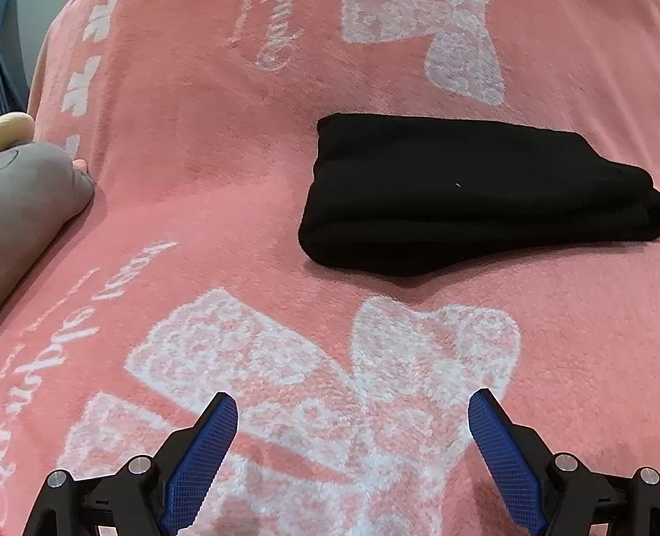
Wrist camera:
How far is the black pants at [463, 195] to pixel [440, 119]? (Unit: inches) Tell me briefly.
6.2 inches or so.
Guess how far the black pants at [463, 195] is from the lens. (Unit: inches) Answer in a sentence.
That's 7.7 inches.
which one closer to camera, the pink blanket at [245, 163] or pixel [177, 323]? Answer in a sentence.
Pixel [177, 323] is closer.
